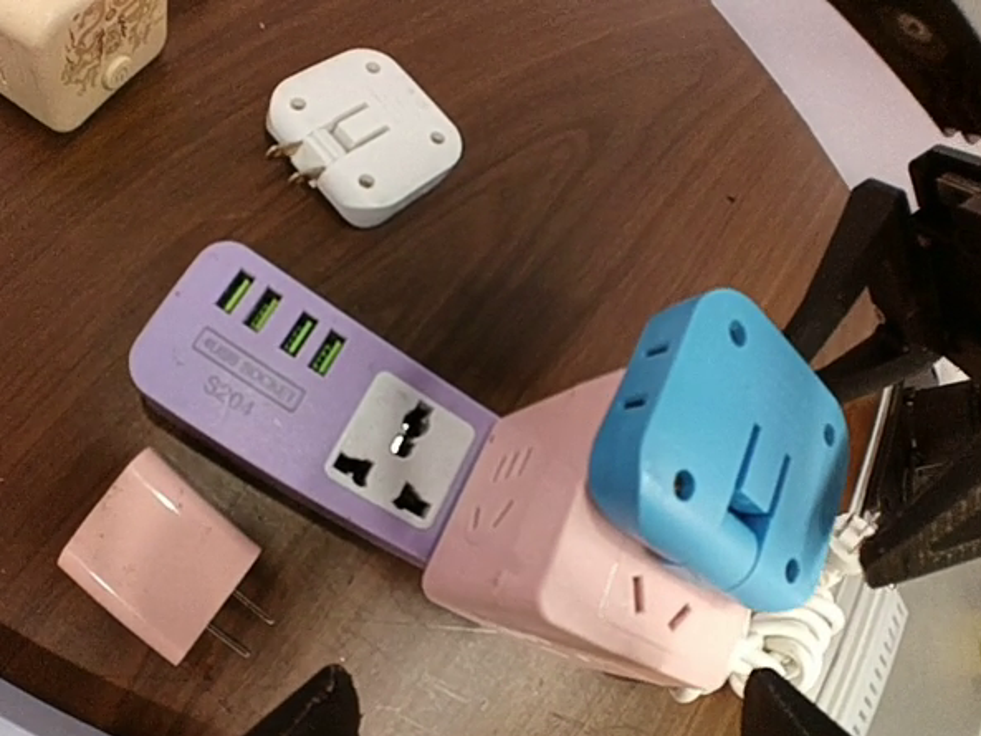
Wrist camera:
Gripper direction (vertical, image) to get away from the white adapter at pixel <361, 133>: down.
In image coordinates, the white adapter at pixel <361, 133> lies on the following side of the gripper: left.
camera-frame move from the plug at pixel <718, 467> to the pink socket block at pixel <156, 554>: 13.0 cm left, 2.5 cm down and 1.1 cm forward
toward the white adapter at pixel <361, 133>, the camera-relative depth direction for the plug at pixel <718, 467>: farther
